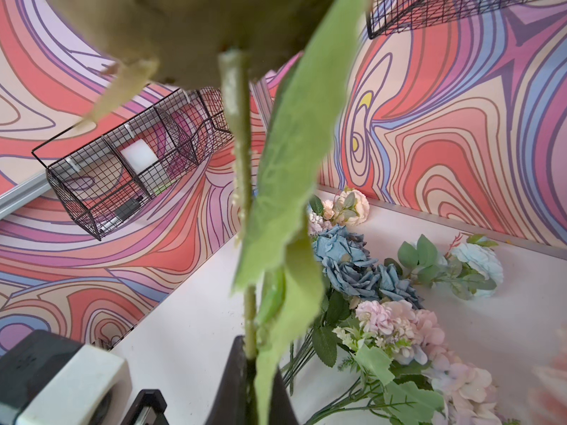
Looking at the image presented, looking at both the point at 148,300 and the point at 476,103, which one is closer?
the point at 476,103

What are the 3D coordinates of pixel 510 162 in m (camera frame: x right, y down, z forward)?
(0.364, -0.077, 0.445)

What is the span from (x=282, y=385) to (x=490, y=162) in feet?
1.774

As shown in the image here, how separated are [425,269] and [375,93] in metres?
0.335

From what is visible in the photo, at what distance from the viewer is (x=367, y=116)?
561 mm

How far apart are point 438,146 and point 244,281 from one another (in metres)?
0.546

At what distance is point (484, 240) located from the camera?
1.442ft

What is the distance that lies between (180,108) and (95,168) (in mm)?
226

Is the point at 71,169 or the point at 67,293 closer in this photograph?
the point at 71,169

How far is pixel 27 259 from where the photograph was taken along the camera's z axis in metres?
0.431

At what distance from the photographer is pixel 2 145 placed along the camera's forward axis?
1.199ft

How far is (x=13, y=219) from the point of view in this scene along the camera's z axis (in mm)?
401

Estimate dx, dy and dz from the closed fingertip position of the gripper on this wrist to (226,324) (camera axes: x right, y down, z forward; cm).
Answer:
(-11.0, 17.6, 40.4)

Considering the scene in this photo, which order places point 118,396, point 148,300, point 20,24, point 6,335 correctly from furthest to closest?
point 148,300, point 6,335, point 20,24, point 118,396

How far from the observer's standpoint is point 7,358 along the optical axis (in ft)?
0.255

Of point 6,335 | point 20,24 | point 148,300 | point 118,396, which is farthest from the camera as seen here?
point 148,300

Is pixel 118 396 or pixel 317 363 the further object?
pixel 317 363

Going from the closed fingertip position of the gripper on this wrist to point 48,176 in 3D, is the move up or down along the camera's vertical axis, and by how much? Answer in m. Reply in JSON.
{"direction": "up", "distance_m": 0.110}

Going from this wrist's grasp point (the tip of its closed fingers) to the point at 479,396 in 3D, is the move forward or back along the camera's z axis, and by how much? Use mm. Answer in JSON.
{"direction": "forward", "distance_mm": 165}

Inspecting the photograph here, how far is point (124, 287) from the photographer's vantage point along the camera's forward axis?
585 mm

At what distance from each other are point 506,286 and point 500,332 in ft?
0.253

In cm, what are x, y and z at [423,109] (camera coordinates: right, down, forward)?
(25.4, -17.9, 48.1)

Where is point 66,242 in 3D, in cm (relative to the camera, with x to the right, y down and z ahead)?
(-48.8, 6.4, 47.2)

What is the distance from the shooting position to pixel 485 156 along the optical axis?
46.1 centimetres

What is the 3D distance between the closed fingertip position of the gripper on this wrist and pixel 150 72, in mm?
96

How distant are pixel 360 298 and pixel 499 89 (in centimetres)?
35.7

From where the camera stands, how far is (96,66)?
43.3 cm
